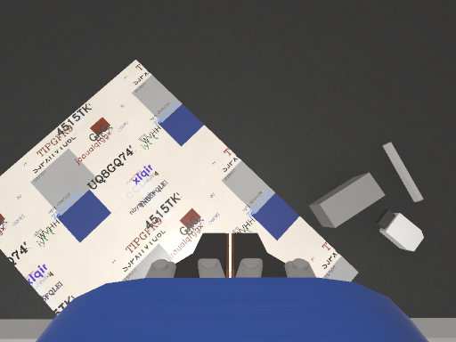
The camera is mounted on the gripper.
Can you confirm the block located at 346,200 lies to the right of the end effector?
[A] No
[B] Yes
[B]
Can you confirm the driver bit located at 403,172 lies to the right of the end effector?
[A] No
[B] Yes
[B]
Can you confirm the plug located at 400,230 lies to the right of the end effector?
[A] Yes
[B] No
[A]
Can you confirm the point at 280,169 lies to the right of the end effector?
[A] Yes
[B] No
[A]
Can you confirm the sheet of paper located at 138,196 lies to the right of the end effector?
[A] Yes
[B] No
[B]
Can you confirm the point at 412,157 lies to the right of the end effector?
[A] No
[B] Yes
[B]
